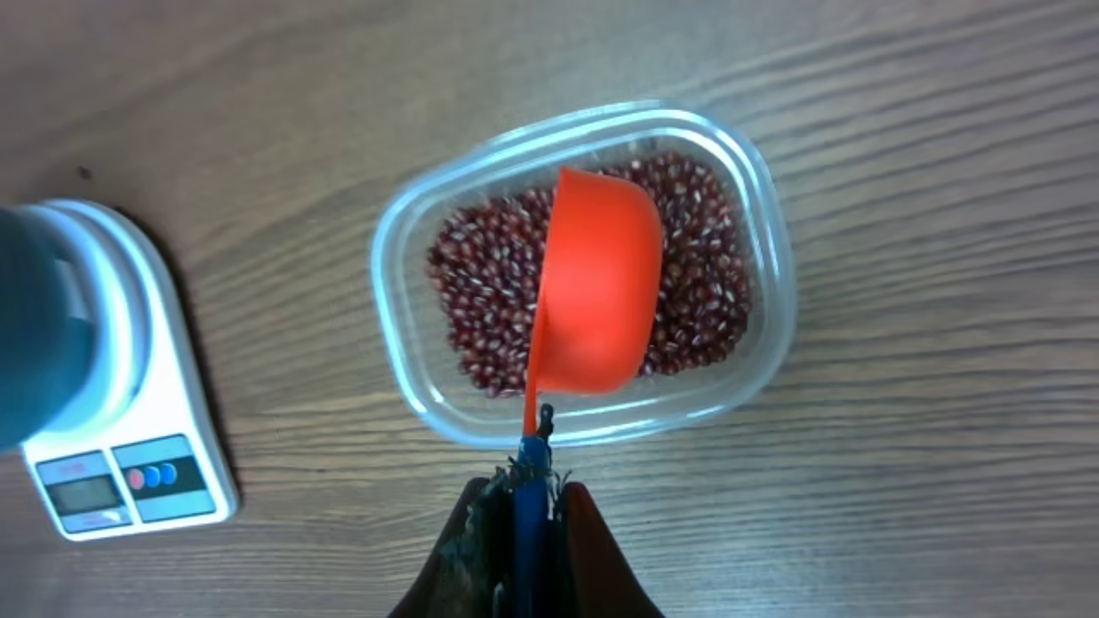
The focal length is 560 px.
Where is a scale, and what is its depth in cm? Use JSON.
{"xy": [124, 457], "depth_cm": 35.4}
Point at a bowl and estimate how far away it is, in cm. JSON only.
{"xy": [593, 138], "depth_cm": 20.6}
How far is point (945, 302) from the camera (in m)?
0.24
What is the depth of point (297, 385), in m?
0.34
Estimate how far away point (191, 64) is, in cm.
33.4
